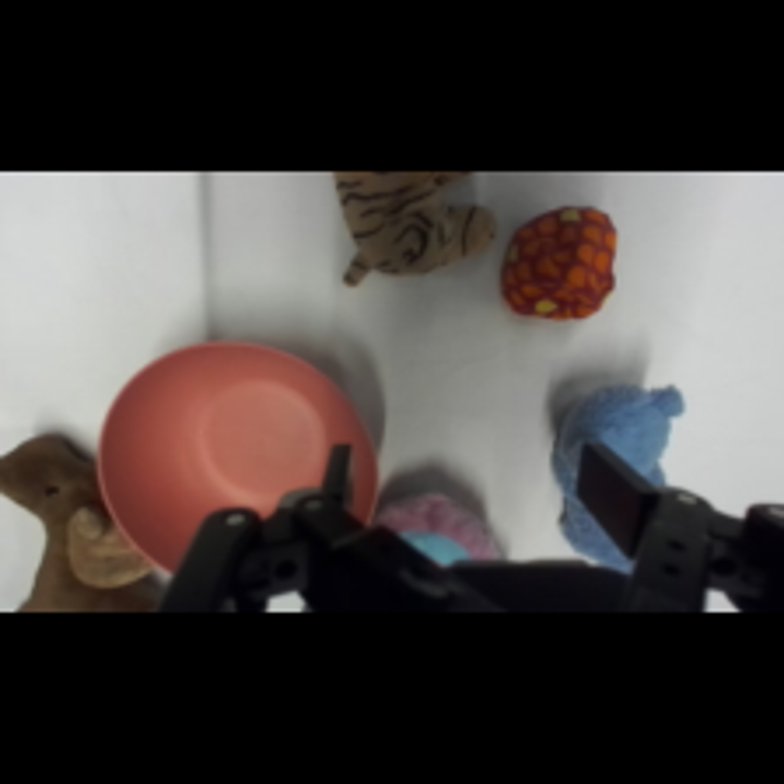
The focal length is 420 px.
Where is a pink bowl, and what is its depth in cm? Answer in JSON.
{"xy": [229, 446], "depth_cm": 31.8}
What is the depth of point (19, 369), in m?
0.307
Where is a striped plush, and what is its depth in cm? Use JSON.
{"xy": [407, 225], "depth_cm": 21.8}
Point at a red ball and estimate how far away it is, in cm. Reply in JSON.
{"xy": [561, 264], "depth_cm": 24.2}
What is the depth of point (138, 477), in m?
0.285
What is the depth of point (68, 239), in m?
0.283
